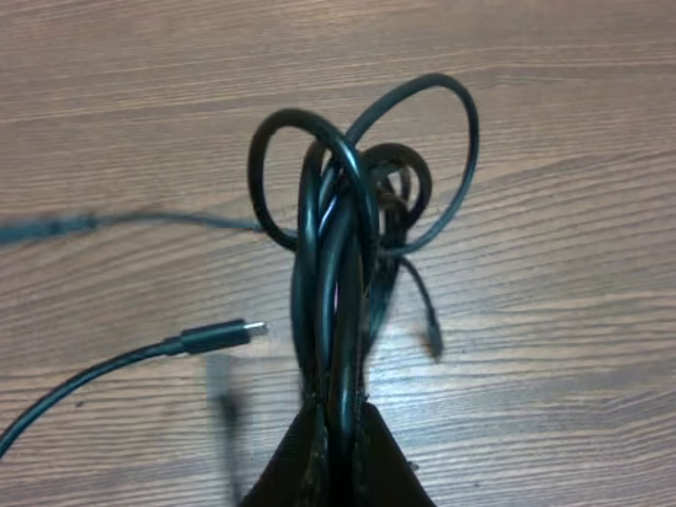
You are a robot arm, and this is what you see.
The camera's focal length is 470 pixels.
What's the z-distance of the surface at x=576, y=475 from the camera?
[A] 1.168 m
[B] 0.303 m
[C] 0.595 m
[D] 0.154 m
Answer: [B]
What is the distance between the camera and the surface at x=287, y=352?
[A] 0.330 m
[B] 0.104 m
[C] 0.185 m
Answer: [A]
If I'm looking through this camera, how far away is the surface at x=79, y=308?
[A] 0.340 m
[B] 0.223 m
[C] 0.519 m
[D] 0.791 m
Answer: [A]
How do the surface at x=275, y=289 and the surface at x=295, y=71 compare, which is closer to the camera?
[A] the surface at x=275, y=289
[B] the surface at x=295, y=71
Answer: [A]
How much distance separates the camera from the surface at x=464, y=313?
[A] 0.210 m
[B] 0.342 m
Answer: [B]
